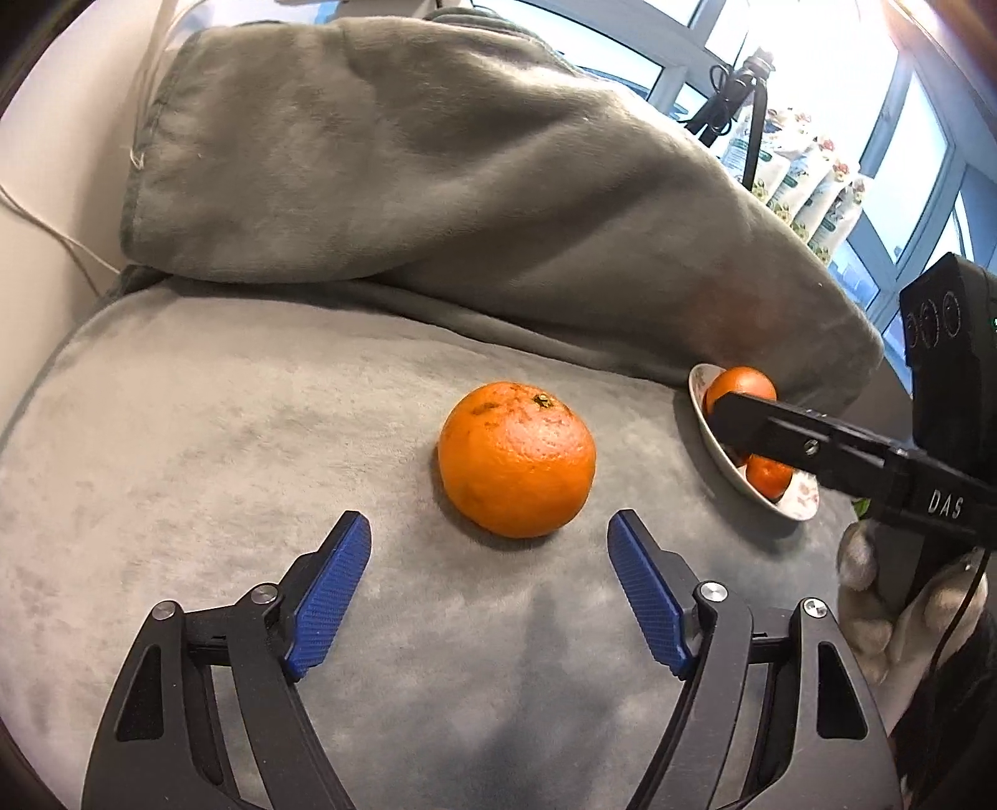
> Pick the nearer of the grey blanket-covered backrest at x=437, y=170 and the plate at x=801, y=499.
The grey blanket-covered backrest
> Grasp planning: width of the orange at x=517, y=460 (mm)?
Approximately 69 millimetres
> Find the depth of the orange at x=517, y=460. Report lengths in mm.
Approximately 145 millimetres
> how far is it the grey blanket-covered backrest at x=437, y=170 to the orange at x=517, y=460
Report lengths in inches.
Approximately 6.6 inches
